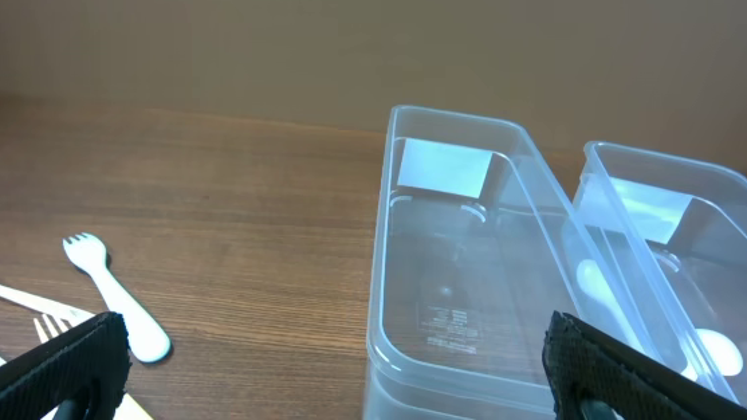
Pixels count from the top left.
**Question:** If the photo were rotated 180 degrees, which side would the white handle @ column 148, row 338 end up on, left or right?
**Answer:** Right

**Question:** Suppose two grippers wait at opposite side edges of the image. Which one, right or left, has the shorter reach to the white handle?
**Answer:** Left

